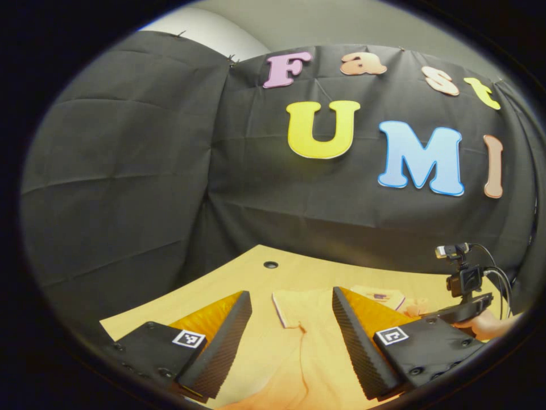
Question: Tell me how far it is between the spot at pixel (425, 288) and the spot at pixel (172, 298).
A: 45.3 inches B: 20.7 inches C: 9.4 inches D: 4.3 inches
Answer: B: 20.7 inches

Question: Is the spot at pixel (425, 288) nearer than 20 inches to the camera or not?
A: Yes B: No
Answer: A: Yes

Question: The spot at pixel (230, 81) closer than the spot at pixel (162, 101)?
A: No B: Yes
Answer: A: No

Question: What's the distance from my viewpoint to the spot at pixel (321, 181)?
A: 63.3 inches B: 21.1 inches C: 109.6 inches D: 36.5 inches
Answer: B: 21.1 inches

Question: What distance is the spot at pixel (138, 184) from the camera at?
A: 19.9 inches B: 9.4 inches
Answer: A: 19.9 inches

Question: The spot at pixel (321, 181) from the spot at pixel (326, 283), distance?
A: 13.2 inches B: 27.8 inches C: 58.8 inches
Answer: A: 13.2 inches

Question: Need to know the nearer one: the spot at pixel (172, 298) or the spot at pixel (326, 283).
A: the spot at pixel (326, 283) B: the spot at pixel (172, 298)
Answer: B: the spot at pixel (172, 298)

Question: Please give distance of the spot at pixel (230, 81) from the spot at pixel (138, 184).
A: 24.9 inches B: 39.1 inches
Answer: A: 24.9 inches

